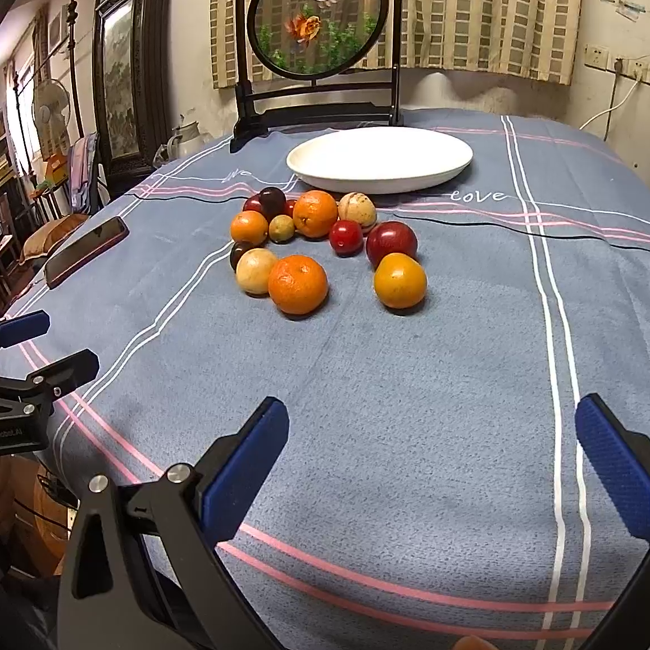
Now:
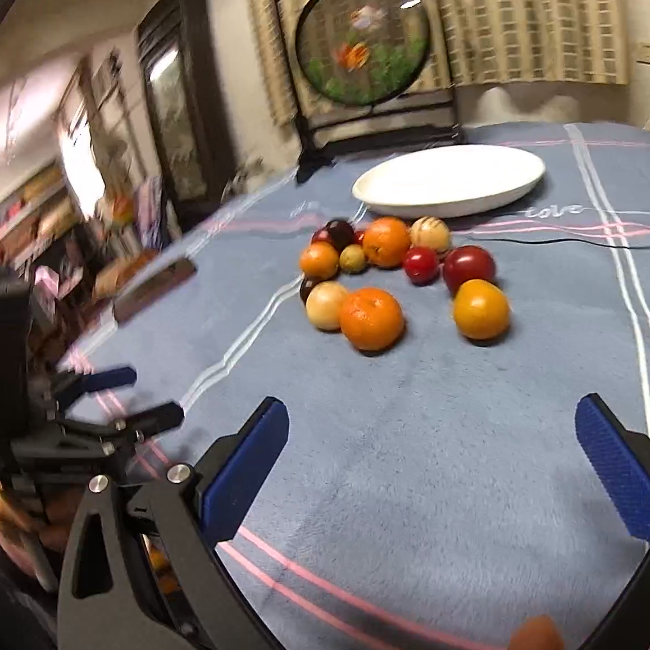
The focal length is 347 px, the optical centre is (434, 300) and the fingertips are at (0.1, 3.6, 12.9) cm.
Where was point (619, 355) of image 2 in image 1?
[528, 331]
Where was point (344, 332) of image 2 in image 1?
[271, 296]
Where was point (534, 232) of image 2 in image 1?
[456, 214]
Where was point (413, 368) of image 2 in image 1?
[334, 332]
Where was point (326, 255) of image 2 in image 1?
[256, 223]
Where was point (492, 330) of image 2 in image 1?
[410, 301]
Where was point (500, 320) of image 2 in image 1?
[418, 292]
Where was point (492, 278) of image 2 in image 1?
[413, 254]
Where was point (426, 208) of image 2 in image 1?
[355, 183]
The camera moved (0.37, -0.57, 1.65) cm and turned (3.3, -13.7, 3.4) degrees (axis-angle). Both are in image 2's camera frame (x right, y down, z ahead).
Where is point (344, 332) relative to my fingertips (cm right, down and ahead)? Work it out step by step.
In image 1: (271, 296)
Lens distortion: too large to triangulate
Depth ≈ 22.9 cm
Right of the camera ≈ -6.1 cm
Down from the camera ≈ 2.2 cm
Offset = (right, down, depth) − fingertips = (-6.1, 2.2, 22.9) − (0.1, 3.6, 12.9) = (-6.2, -1.4, 10.0) cm
If I closed now, would that point be between the fingertips? no
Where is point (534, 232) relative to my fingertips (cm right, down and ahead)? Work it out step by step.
In image 1: (456, 214)
Lens distortion: small
Corrected for the turn = (456, 214) rotated by (-3.3, 13.7, -3.4) degrees = (537, 228)
Parallax in y = 228 − 232 = -4 px, too small to triangulate
Depth ≈ 32.6 cm
Right of the camera ≈ 9.8 cm
Down from the camera ≈ -6.6 cm
Offset = (right, down, depth) − fingertips = (9.8, -6.6, 32.6) − (0.1, 3.6, 12.9) = (9.7, -10.2, 19.7) cm
If I closed now, would that point be between the fingertips? no
